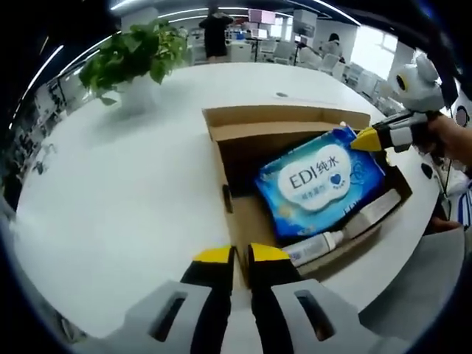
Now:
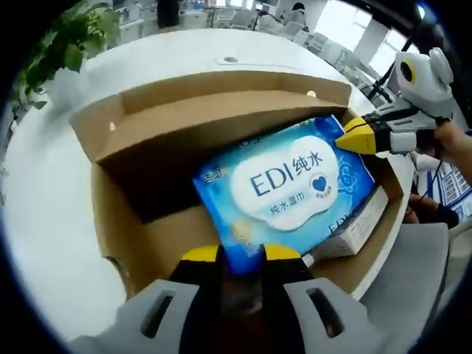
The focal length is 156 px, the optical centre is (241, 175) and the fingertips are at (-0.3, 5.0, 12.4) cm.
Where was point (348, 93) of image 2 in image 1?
[368, 120]
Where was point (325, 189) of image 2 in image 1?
[340, 183]
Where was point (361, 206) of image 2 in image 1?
[371, 194]
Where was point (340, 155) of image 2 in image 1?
[353, 157]
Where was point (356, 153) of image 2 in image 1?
[367, 152]
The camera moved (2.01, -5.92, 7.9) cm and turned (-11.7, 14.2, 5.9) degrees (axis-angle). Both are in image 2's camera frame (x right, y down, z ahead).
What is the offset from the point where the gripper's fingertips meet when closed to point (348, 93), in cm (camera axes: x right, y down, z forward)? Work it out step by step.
In image 1: (368, 120)
Lens distortion: too large to triangulate
Estimated depth ≈ 17.0 cm
Right of the camera ≈ 16.1 cm
Down from the camera ≈ -12.5 cm
Offset = (right, down, depth) - fingertips = (16.1, -12.5, 17.0) - (-0.3, 5.0, 12.4) = (16.4, -17.5, 4.6) cm
Is that point where the fingertips would close? no
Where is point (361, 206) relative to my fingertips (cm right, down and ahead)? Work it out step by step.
In image 1: (371, 194)
Lens distortion: large, but it mostly cancels out here
Without the rotation = (371, 194) rotated by (11.7, -14.2, -5.9) degrees = (316, 152)
Parallax in y = 152 - 206 = -54 px
Pixels from centre = 152 - 175 = -23 px
Depth = (focal length · move down - pixels from centre · move ahead) / parallax = (156 · (-5.92) - (-23) · 7.9) / (-54) = (-923.52 - (-181.7)) / (-54) = -741.82 / (-54) = 13.7 cm
Right of the camera ≈ 13.5 cm
Down from the camera ≈ 3.4 cm
Offset = (right, down, depth) - fingertips = (13.5, 3.4, 13.7) - (-0.3, 5.0, 12.4) = (13.8, -1.6, 1.3) cm
Is that point where the fingertips would close? no
